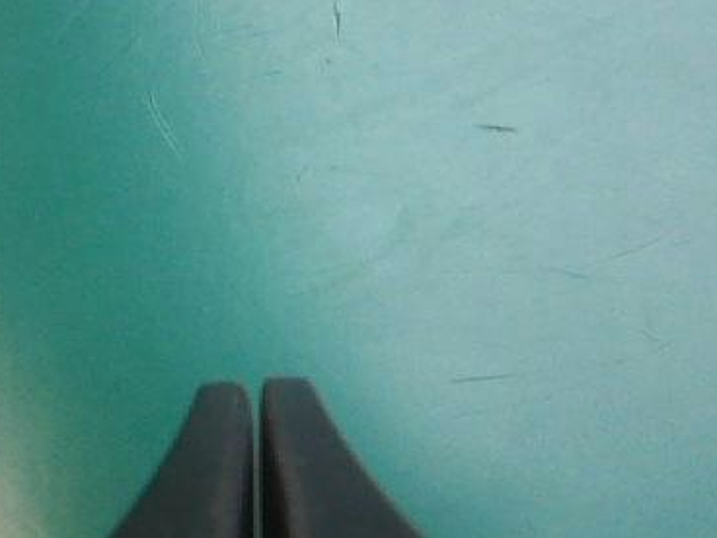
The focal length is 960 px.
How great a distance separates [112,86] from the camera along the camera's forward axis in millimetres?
243

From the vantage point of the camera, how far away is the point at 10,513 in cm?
22.9

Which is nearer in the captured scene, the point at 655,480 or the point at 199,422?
the point at 199,422

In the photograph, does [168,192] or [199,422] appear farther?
[168,192]

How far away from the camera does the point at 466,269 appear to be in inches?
9.41

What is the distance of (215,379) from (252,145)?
0.06 m

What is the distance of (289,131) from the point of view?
24.2 cm

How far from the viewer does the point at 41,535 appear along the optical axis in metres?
0.23

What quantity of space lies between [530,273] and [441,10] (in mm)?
71

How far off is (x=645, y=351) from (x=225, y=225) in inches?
4.09

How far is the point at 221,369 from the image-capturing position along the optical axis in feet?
0.77

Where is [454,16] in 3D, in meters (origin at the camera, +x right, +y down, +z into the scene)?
(0.025, -0.065, 0.248)

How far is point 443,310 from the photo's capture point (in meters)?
0.24

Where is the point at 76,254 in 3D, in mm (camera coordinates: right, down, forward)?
(-71, -3, 237)

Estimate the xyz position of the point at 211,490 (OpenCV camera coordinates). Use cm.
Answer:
(-1.4, 2.0, 9.0)

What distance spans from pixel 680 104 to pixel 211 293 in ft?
0.41

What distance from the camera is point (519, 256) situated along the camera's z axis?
0.24 meters

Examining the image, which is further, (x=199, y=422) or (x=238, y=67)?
(x=238, y=67)

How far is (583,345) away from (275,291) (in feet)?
0.24

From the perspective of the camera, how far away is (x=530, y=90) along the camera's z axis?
0.25 metres
